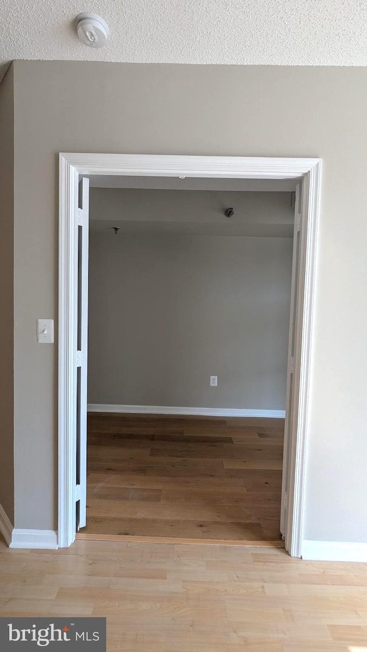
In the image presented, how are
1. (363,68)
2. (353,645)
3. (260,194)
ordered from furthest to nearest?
1. (260,194)
2. (363,68)
3. (353,645)

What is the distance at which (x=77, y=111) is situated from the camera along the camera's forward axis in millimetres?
1912

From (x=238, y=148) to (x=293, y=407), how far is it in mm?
1451

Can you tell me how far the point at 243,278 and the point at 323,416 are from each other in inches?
99.9

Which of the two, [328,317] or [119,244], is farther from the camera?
[119,244]

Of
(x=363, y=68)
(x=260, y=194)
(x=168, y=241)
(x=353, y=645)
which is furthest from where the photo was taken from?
(x=168, y=241)

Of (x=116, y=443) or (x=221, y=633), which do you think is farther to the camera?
(x=116, y=443)

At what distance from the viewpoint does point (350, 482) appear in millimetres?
2014

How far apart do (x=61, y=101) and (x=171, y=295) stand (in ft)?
8.51

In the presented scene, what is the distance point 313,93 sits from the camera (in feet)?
6.21

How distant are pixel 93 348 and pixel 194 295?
54.8 inches

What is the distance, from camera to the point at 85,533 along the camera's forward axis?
7.03 ft

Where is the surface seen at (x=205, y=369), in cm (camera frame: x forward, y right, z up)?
(438, 27, -53)

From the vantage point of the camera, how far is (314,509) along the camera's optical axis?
202cm

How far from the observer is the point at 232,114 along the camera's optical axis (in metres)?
1.91

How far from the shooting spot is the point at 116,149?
1926mm

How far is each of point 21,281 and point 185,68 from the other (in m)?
1.43

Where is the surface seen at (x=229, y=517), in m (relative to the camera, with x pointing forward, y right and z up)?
(2.36, 0.30, -1.26)

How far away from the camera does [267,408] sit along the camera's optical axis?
4414 millimetres

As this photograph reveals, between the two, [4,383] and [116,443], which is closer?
[4,383]

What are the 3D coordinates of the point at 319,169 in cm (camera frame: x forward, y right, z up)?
(190, 72, 83)

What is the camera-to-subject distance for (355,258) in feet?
6.38

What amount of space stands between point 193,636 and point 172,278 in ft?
11.0
